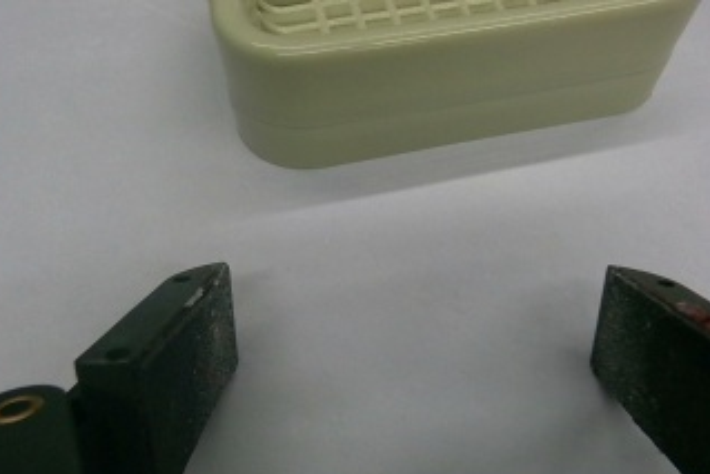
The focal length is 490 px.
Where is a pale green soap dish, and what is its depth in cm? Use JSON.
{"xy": [368, 79], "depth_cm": 10.7}
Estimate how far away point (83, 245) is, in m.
0.115
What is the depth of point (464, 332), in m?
0.105
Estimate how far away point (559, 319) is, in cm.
10.7
